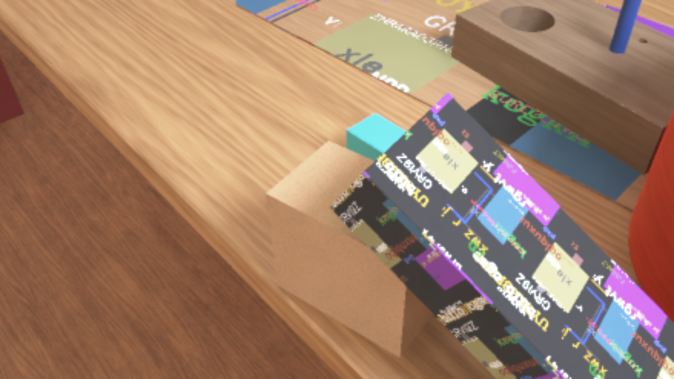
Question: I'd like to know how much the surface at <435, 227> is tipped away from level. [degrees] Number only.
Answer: 31

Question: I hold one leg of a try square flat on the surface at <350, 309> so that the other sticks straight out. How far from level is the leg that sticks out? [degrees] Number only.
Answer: 0

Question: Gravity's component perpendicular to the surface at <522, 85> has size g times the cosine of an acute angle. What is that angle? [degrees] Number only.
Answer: 90

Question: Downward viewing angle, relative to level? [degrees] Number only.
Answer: 43

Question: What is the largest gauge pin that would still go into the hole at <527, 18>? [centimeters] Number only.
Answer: 4.4

